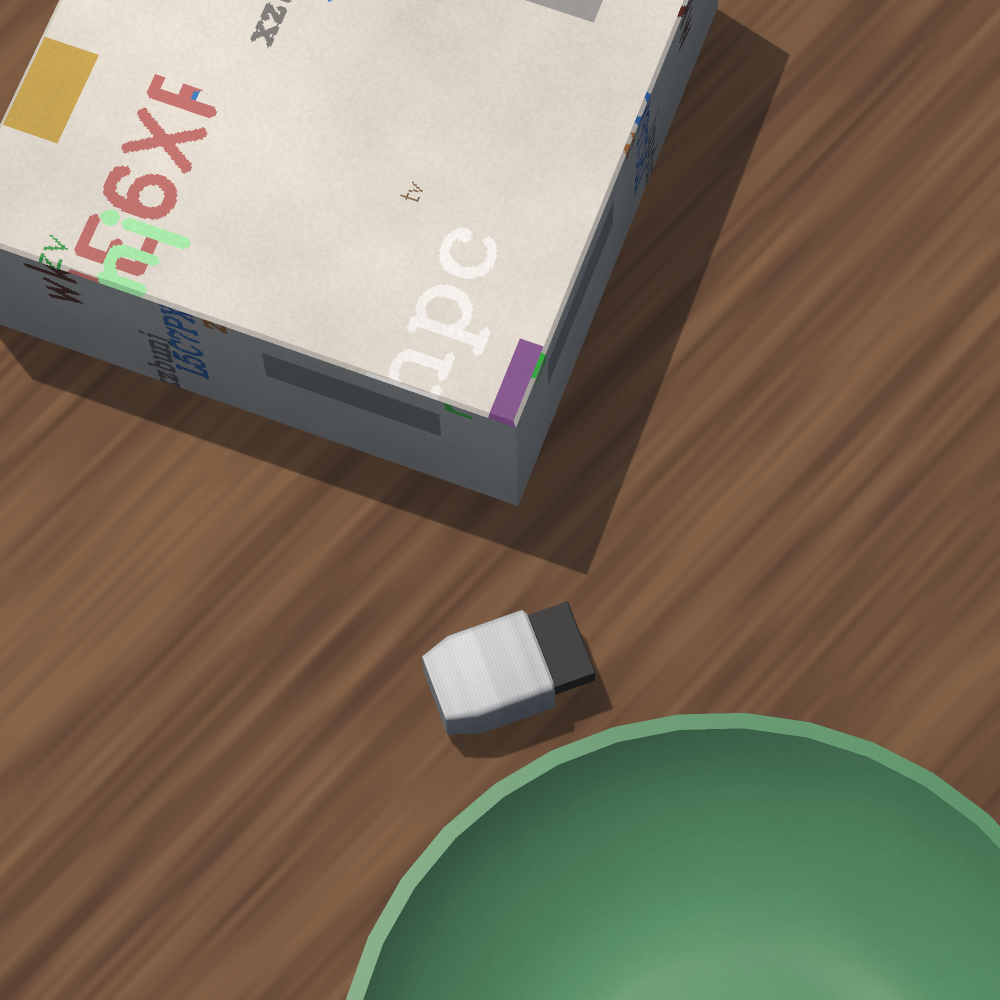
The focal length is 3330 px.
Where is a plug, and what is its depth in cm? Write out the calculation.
Position in the image: (506, 669)
Edge pixels: (433, 695), (583, 642)
Span in the image = √((583 − 433)² + (695 − 642)²) = 159 px
True span ≈ 3.1 cm
Distance from the camera = focal length × true span / span in the image = 3330 × 3.1 / 159 = 64.9 cm
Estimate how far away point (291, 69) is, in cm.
65.1
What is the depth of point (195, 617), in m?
0.66
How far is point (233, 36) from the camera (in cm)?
65.4
